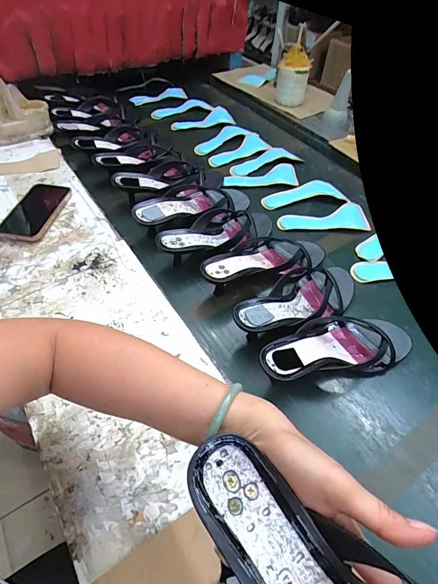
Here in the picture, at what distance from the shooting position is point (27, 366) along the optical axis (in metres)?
0.25

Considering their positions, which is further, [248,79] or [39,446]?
[248,79]

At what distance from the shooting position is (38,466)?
1.03 meters

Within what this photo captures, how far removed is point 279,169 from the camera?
0.88 meters

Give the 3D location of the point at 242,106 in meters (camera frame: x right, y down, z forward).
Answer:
(0.079, -0.637, 1.142)

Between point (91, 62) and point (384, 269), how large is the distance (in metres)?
1.44

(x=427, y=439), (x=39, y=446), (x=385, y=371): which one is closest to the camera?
(x=39, y=446)

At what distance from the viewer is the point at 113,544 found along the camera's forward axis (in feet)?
1.10

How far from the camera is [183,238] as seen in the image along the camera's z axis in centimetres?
58.9

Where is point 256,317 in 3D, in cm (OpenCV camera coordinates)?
(5.3, 3.7, 47.8)

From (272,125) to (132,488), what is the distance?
3.634ft

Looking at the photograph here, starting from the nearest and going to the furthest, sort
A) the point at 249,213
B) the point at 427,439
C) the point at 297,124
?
the point at 427,439 → the point at 249,213 → the point at 297,124

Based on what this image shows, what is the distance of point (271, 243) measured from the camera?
0.66 m

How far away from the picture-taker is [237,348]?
517 mm

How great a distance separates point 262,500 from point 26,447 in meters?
1.12

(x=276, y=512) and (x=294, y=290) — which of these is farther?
(x=294, y=290)

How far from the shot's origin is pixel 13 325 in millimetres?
279

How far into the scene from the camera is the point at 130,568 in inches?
12.37

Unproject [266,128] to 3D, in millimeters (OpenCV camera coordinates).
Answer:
(161, -549, 1120)

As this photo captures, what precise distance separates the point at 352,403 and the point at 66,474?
37.1 centimetres

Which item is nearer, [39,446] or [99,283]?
[39,446]

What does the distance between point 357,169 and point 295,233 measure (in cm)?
41.4

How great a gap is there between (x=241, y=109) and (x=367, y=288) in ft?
2.77
